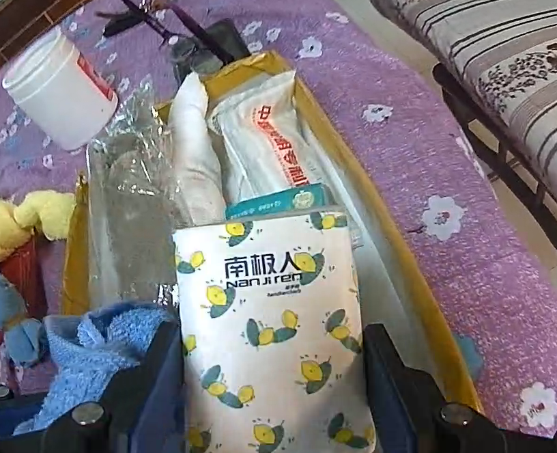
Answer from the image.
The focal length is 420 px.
- nearer of the surface at (522, 397) and the surface at (41, 118): The surface at (522, 397)
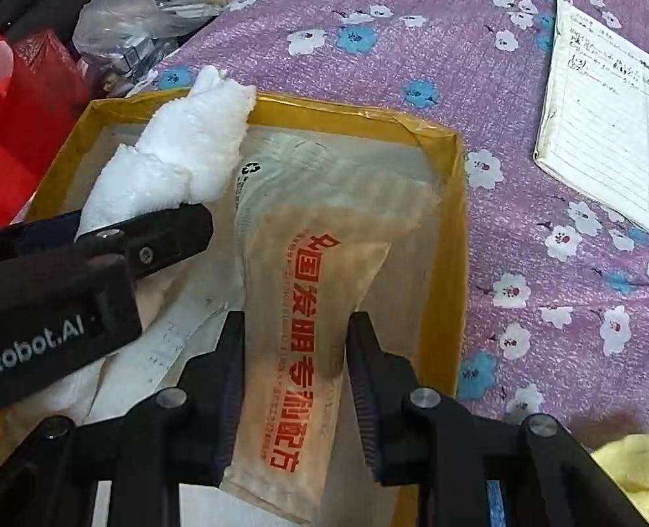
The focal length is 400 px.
- nearer of the surface at (474, 199) and the surface at (43, 327): The surface at (43, 327)
